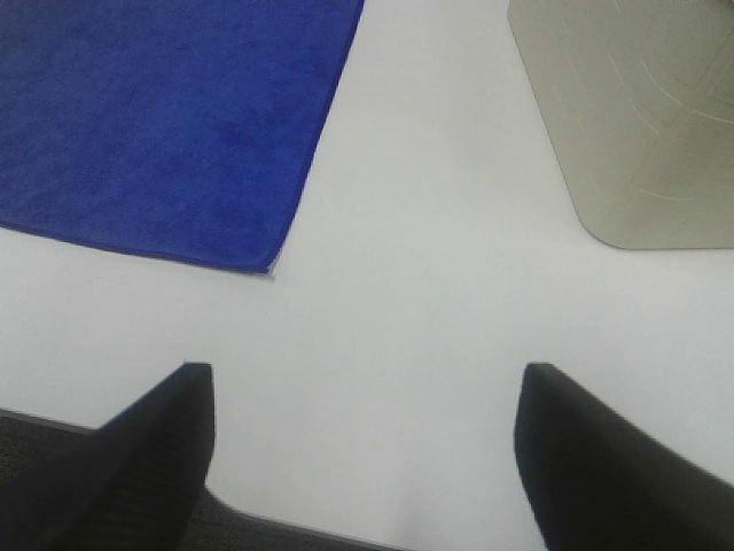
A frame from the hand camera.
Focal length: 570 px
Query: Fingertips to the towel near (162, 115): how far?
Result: 0.398 m
